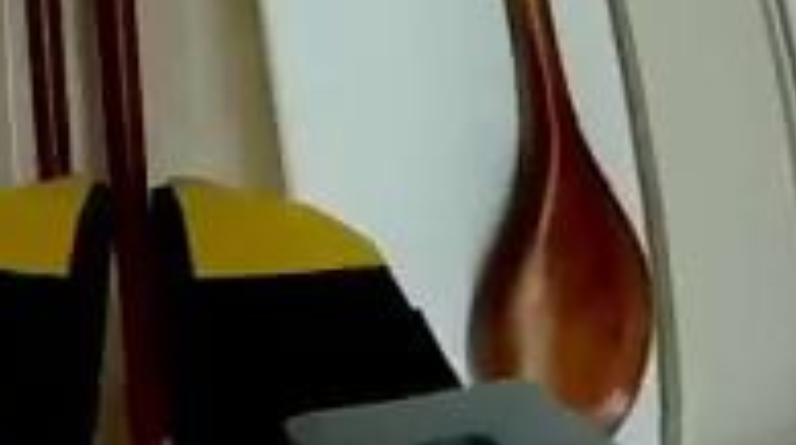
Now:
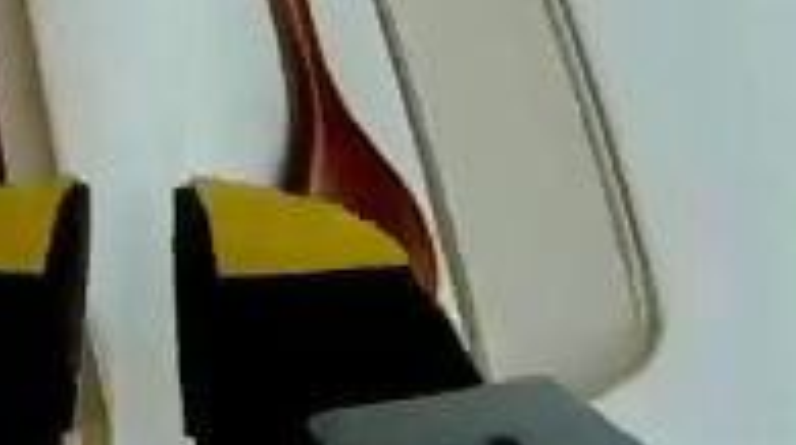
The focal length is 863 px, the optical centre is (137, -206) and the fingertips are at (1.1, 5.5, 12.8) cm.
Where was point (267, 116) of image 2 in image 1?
[502, 136]
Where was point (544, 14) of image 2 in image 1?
[769, 49]
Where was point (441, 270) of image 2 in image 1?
[652, 320]
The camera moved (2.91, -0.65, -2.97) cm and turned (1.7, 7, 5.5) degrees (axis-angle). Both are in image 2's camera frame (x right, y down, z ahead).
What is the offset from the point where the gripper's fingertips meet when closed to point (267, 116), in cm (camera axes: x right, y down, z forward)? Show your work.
In image 1: (502, 136)
Lens distortion: too large to triangulate
Depth ≈ 18.6 cm
Right of the camera ≈ 3.0 cm
Down from the camera ≈ 7.4 cm
From the fingertips = (right, down, depth) - fingertips = (3.0, 7.4, 18.6) - (1.1, 5.5, 12.8) = (1.9, 1.9, 5.8) cm
Between the fingers? no
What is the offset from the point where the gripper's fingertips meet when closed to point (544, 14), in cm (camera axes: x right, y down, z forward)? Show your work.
In image 1: (769, 49)
Lens distortion: too large to triangulate
Depth ≈ 20.9 cm
Right of the camera ≈ 11.0 cm
Down from the camera ≈ 5.9 cm
From the fingertips = (right, down, depth) - fingertips = (11.0, 5.9, 20.9) - (1.1, 5.5, 12.8) = (9.9, 0.4, 8.1) cm
Between the fingers? no
